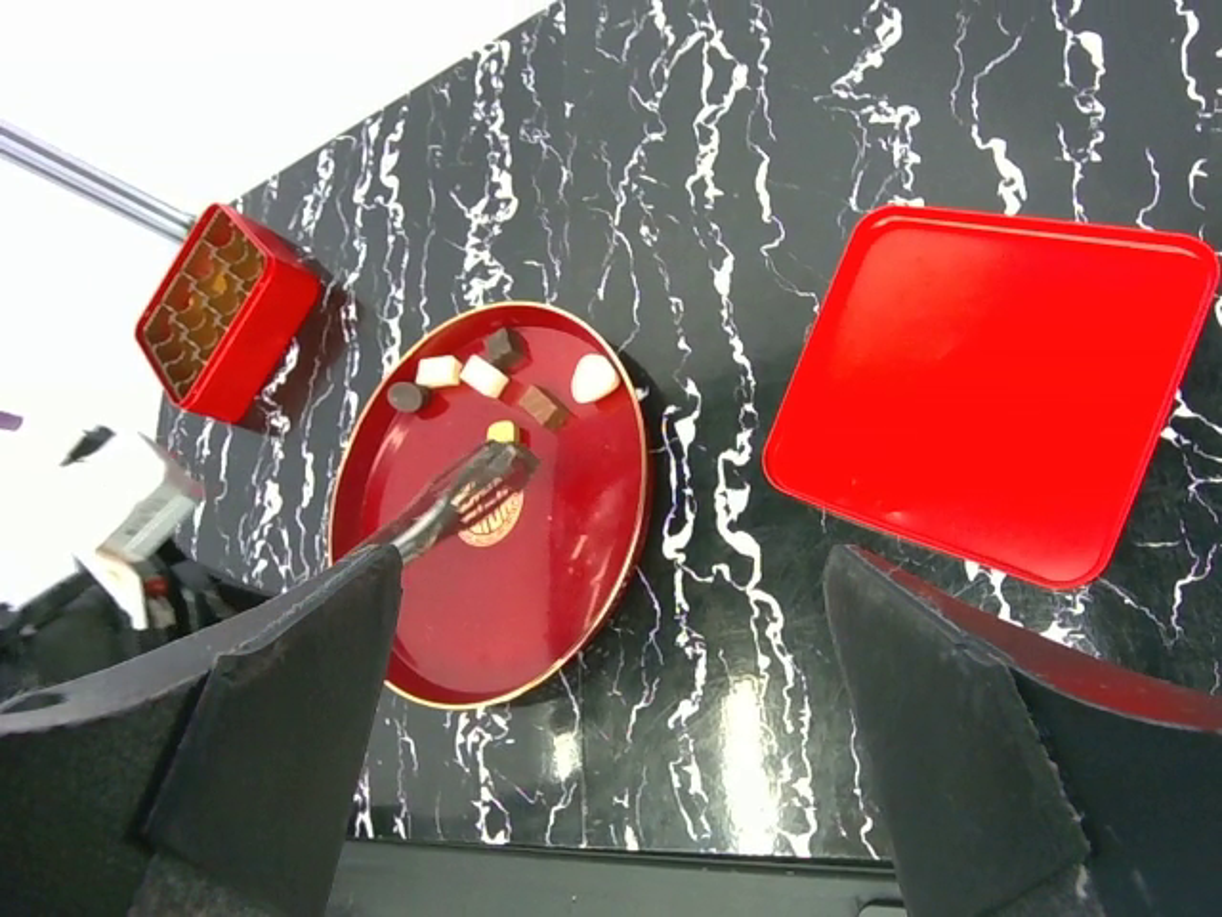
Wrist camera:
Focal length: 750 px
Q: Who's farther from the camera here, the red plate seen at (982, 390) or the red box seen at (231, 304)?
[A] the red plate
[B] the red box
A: [B] the red box
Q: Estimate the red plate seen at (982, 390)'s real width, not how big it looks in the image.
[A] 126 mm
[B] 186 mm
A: [B] 186 mm
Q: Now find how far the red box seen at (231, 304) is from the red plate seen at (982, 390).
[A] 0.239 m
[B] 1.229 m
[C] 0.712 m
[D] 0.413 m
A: [C] 0.712 m
